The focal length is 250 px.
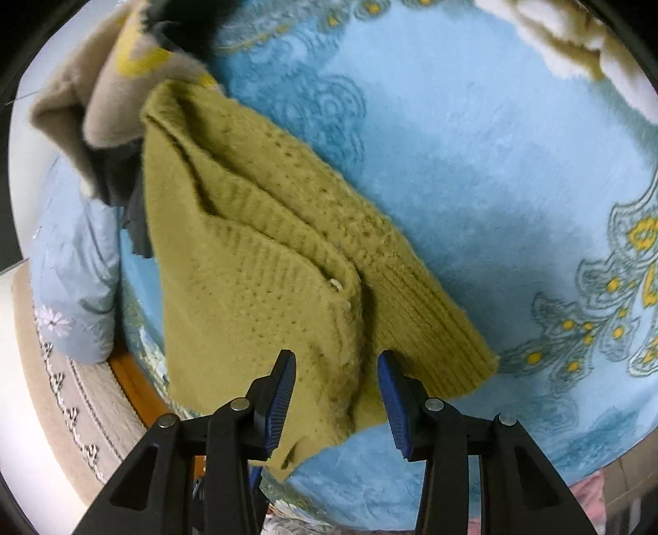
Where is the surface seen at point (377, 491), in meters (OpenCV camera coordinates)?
(0.052, 0.241, 0.225)

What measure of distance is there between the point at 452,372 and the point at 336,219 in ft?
0.317

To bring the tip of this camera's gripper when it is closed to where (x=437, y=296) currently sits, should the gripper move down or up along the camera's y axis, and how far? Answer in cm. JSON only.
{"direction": "up", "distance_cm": 3.2}

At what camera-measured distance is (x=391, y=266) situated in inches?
4.54

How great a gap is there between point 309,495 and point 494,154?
509mm

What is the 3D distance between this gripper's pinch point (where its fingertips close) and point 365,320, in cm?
2.5

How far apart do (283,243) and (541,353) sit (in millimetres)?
155

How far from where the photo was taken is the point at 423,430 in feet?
0.220

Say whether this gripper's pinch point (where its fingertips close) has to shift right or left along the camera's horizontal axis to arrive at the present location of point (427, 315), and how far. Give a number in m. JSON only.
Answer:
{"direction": "right", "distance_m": 0.043}

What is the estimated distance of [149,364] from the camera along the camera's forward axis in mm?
581

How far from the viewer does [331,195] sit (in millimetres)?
118

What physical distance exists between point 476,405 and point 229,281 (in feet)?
0.603

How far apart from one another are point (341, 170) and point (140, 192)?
0.883ft

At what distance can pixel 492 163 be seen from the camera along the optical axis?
0.269ft

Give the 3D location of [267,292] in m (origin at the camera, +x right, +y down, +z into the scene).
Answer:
(-0.041, 0.003, 0.153)

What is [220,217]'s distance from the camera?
150 millimetres

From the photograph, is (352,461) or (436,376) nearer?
(436,376)

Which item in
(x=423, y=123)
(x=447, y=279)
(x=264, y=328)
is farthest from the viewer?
(x=264, y=328)

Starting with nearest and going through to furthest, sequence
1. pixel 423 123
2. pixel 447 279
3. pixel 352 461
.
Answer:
pixel 423 123, pixel 447 279, pixel 352 461

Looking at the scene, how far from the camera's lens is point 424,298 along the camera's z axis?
11.2 centimetres

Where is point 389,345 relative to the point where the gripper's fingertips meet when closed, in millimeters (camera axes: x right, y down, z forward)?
(28, -5, 1)

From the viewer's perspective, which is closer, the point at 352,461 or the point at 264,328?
the point at 264,328

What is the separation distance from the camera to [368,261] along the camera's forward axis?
4.67 inches

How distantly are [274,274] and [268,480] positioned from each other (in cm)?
51.2

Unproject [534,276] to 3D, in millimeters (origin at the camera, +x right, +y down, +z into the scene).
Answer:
(91, -5, 89)

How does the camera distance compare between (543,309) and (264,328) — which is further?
(264,328)

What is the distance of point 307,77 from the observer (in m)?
0.106
